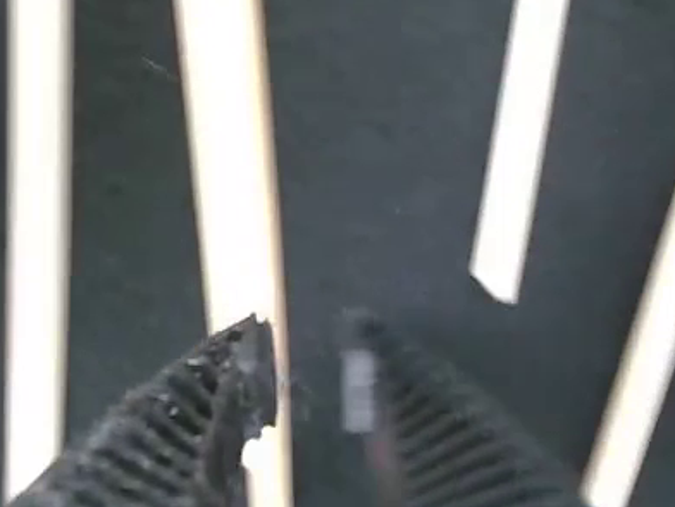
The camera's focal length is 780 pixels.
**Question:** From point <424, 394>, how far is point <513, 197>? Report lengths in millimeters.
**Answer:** 65

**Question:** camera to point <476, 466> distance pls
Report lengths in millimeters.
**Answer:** 97

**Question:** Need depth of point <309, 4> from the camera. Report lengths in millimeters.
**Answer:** 149

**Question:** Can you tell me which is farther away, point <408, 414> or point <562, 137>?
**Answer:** point <562, 137>

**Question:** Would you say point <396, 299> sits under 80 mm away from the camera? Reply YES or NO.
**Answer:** NO

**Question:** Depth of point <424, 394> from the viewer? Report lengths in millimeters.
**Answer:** 111

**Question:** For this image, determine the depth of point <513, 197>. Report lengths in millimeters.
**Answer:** 162

